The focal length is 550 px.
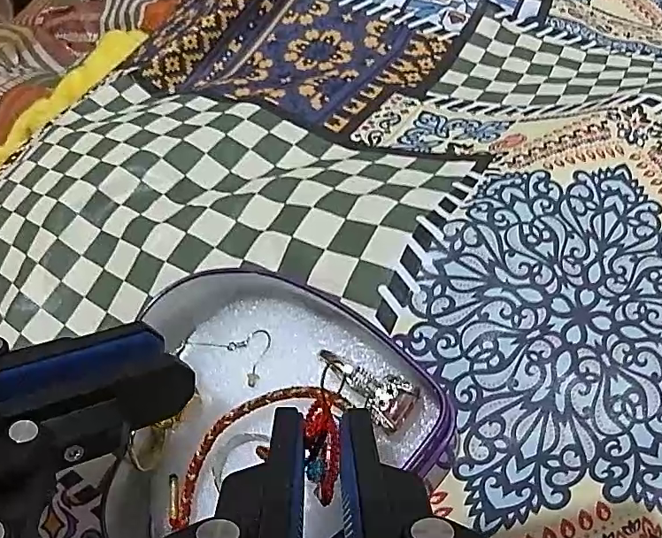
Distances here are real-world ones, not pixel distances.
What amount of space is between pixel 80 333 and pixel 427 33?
26.5cm

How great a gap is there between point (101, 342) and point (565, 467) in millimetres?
132

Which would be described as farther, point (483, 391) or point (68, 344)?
point (483, 391)

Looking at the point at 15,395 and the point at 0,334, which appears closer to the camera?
the point at 15,395

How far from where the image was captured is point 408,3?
328 mm

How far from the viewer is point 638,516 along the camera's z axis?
0.11m

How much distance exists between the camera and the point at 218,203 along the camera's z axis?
227 millimetres

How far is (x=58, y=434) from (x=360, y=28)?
30.2 cm

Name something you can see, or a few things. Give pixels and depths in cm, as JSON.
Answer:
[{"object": "bed", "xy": [594, 203], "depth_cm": 18.4}, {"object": "red charm", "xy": [319, 429], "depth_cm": 13.0}, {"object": "jewelry tray", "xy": [293, 301], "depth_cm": 16.7}]

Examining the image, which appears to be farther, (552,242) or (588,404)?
(552,242)

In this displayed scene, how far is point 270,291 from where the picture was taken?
0.17 meters

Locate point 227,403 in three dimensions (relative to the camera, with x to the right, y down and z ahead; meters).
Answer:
(-0.031, 0.040, 0.158)

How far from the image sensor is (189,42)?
31.3 centimetres

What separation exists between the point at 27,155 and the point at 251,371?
21.0 cm

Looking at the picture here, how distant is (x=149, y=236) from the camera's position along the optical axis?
22.1cm

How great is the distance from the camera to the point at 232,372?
16.5cm

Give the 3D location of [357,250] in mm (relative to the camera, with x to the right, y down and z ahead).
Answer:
(10, -6, 194)

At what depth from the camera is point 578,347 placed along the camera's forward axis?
154 millimetres
